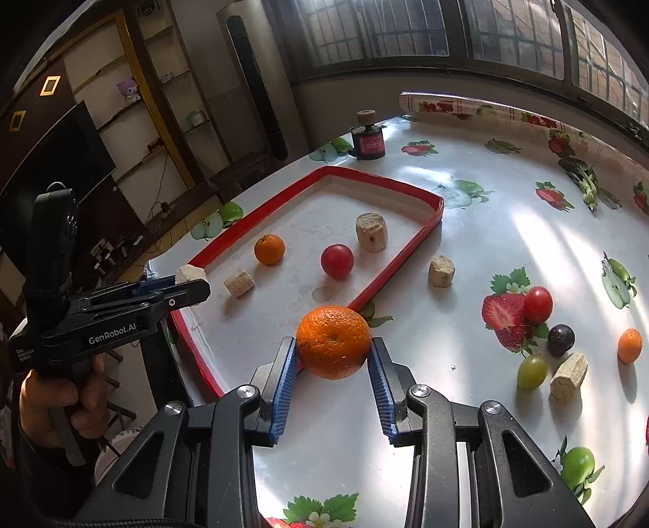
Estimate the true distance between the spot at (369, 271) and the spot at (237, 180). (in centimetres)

~148 centimetres

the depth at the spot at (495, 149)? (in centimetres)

~38 centimetres

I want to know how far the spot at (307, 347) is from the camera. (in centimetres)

~11 centimetres

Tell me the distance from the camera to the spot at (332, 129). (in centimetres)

~177 centimetres

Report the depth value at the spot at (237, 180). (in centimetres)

~143 centimetres

